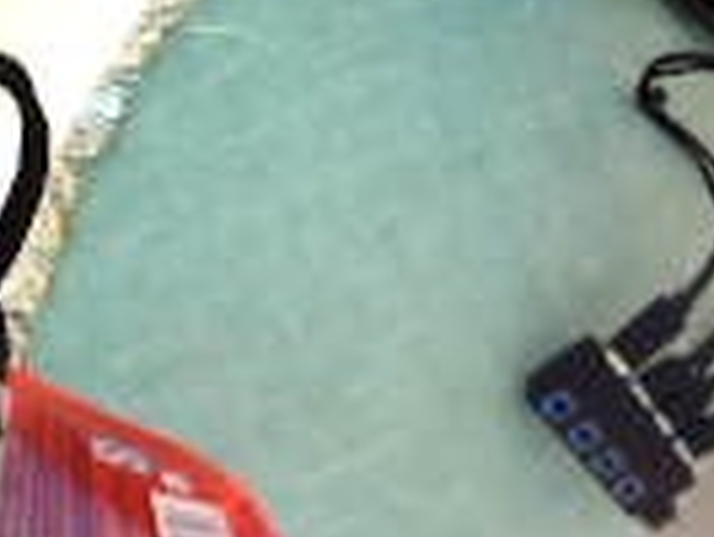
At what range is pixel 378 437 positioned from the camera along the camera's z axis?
0.174 meters

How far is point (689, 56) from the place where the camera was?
139mm

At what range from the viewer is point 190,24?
150 millimetres

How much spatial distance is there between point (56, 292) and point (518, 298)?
0.191m

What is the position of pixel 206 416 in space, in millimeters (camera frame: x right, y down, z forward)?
(-61, 58, 163)

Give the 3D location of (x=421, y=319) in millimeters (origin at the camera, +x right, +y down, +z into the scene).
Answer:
(25, 20, 172)

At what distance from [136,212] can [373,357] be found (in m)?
0.108

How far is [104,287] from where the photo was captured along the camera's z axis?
0.154 m

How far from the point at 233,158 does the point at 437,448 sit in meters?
0.145

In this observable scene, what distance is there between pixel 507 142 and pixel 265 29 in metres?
0.107

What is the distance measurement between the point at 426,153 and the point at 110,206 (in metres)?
0.124

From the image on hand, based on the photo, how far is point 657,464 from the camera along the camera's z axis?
0.146 meters

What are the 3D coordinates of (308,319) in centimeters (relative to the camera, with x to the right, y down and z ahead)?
(-1.8, 1.9, 16.6)

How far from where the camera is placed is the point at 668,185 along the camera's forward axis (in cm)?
18.7

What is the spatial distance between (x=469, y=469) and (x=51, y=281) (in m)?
0.198

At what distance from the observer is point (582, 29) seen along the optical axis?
174 mm

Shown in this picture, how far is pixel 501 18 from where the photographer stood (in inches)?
6.63

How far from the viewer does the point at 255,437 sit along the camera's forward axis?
0.545 feet
